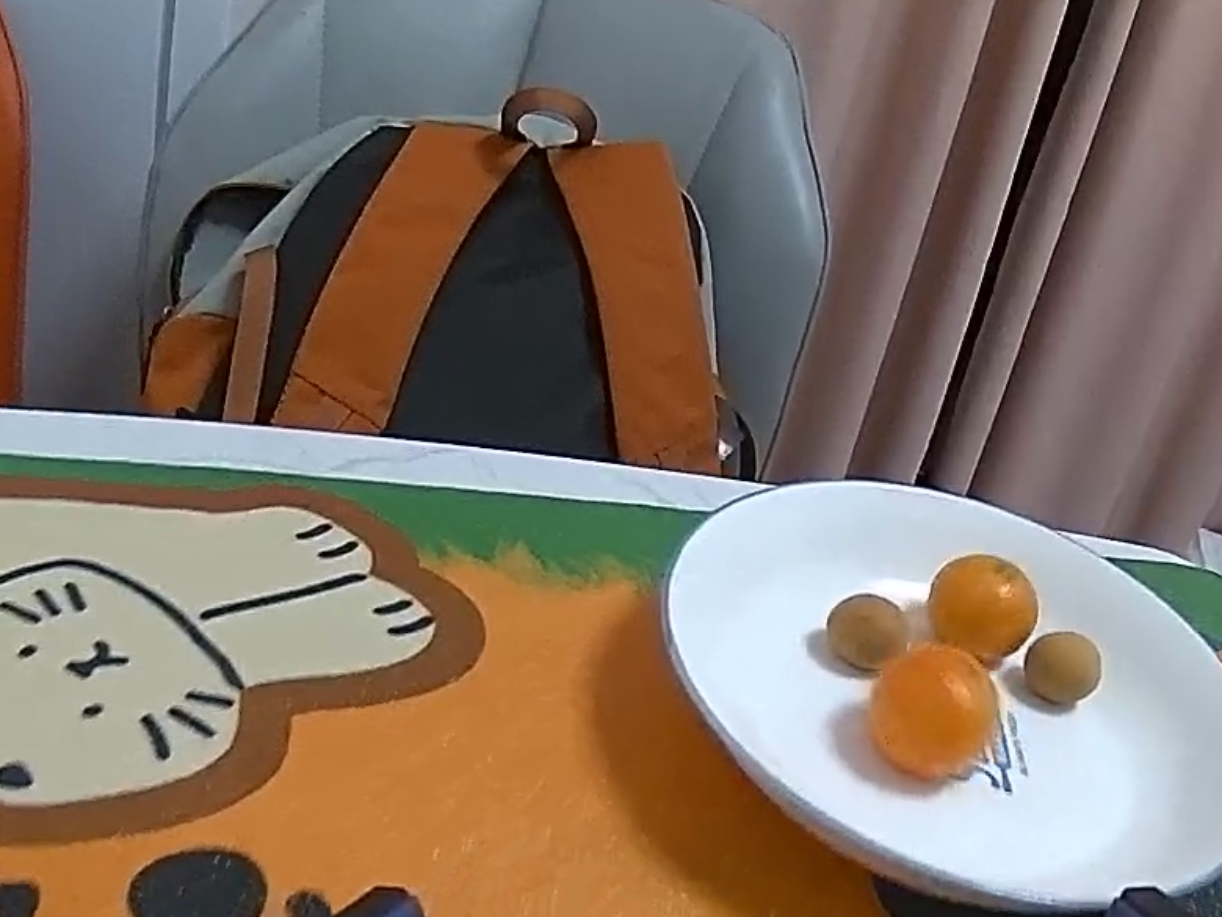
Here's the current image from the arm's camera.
Input: To put the white plate at (1135, 786) at the image centre by sliding the object itself, should it move left or right?
Output: left
Input: Does the left half of the photo contain less or more of the tangerine at (934, 701) than the right half?
Output: less
